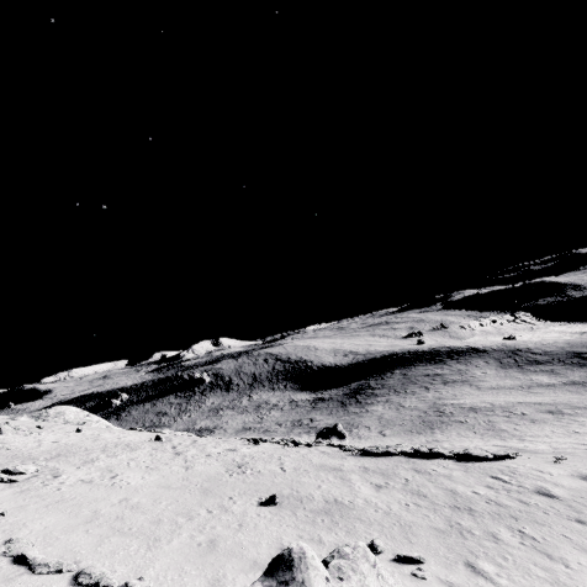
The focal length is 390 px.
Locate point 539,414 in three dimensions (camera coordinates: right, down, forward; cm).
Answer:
(2446, 1225, 3703)

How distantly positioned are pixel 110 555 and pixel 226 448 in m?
15.9

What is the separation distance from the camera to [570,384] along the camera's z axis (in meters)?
51.6

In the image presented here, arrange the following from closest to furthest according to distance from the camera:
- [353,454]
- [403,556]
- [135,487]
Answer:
[403,556] → [135,487] → [353,454]

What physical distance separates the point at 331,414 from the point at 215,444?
37462 mm

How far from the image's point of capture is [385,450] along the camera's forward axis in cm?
2184

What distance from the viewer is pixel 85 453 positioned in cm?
2256

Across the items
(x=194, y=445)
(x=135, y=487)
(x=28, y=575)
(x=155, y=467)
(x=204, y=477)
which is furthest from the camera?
(x=194, y=445)

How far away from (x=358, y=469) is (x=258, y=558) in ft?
32.3

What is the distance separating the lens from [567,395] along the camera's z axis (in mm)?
45995

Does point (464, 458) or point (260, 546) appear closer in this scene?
point (260, 546)

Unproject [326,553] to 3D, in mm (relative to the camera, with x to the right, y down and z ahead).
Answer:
(928, 7140, 10425)

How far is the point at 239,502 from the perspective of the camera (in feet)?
46.9

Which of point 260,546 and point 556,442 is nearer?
point 260,546

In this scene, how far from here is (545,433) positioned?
3089 centimetres

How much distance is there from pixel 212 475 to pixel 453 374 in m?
59.7

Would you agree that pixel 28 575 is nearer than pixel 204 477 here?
Yes

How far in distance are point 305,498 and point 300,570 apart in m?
11.1

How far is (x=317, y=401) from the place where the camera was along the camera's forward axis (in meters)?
78.5

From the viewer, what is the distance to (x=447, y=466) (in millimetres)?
18493

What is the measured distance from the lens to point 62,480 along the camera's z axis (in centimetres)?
1642

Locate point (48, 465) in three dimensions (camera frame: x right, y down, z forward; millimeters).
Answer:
(-11318, 8162, 18886)

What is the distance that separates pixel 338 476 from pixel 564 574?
377 inches
